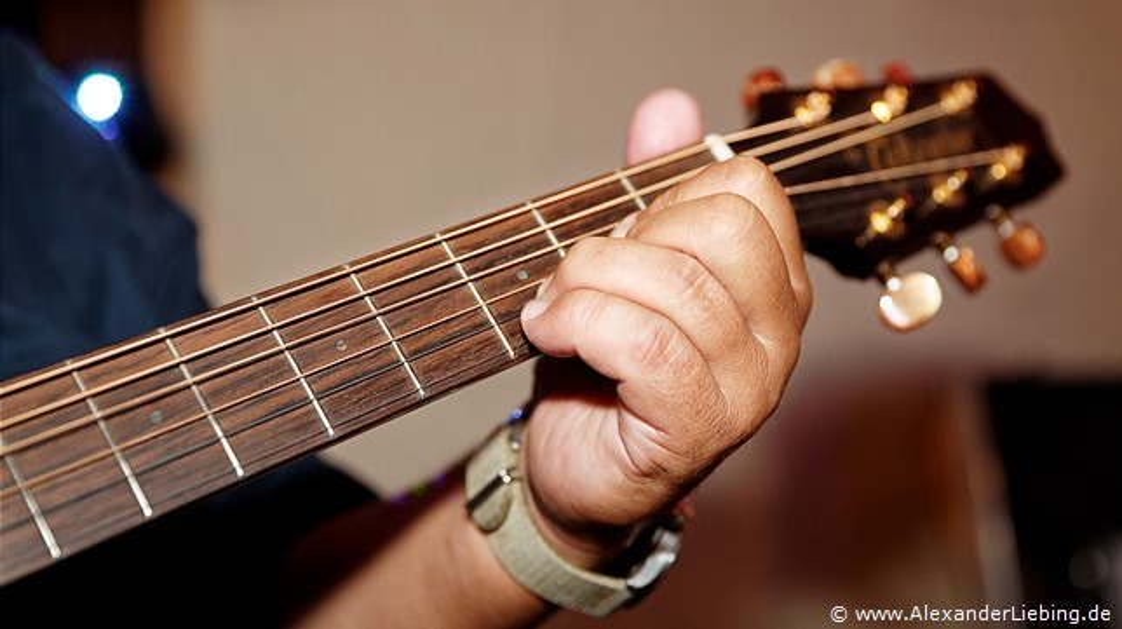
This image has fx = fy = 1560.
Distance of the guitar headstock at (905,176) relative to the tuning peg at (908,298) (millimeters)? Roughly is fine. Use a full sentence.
The vector from the tuning peg at (908,298) to the guitar headstock at (905,176) has a length of 49 mm.
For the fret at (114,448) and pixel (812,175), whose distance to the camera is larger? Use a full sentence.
Of the fret at (114,448) and pixel (812,175), the one with the larger depth is pixel (812,175).
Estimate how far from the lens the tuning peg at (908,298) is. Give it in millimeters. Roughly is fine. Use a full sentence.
The tuning peg at (908,298) appears at a camera distance of 535 mm.
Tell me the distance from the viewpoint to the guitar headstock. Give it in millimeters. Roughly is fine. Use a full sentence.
In this image, the depth of the guitar headstock is roughly 557 mm.
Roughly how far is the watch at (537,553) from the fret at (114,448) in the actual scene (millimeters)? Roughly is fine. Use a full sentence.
Measured in 3D, the distance from the watch at (537,553) to the fret at (114,448) is 153 mm.
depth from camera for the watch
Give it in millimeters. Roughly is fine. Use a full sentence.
The watch has a depth from the camera of 515 mm.
